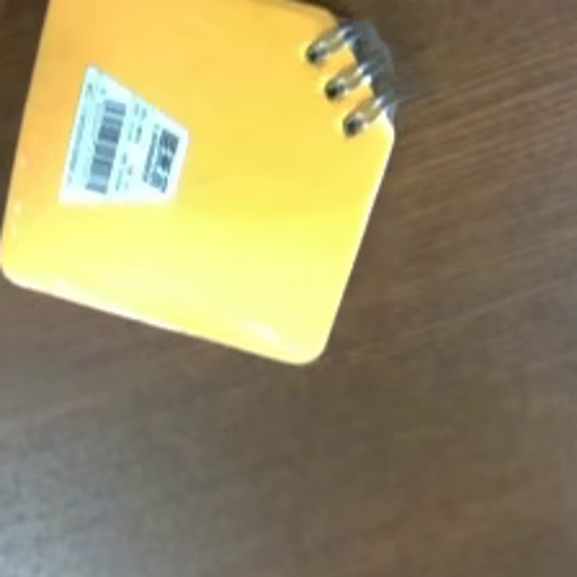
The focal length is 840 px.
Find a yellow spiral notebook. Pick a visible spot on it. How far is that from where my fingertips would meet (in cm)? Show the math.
Where the fingertips would meet: at (224, 534), depth ≈ 9.5 cm
Yellow spiral notebook: at (209, 132), depth ≈ 18.3 cm
Ahead = object depth - fingertip depth = 18.3 - 9.5 = 8.8 cm
Right of the fingertips ≈ -0.4 cm
Down from the fingertips ≈ -5.7 cm
Distance = sqrt(ahead^2 + right^2 + down^2) = sqrt(8.8^2 + (-0.4)^2 + (-5.7)^2) = 10.5 cm
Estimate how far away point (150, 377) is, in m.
0.215
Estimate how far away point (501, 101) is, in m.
0.191
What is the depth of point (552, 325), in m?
0.204
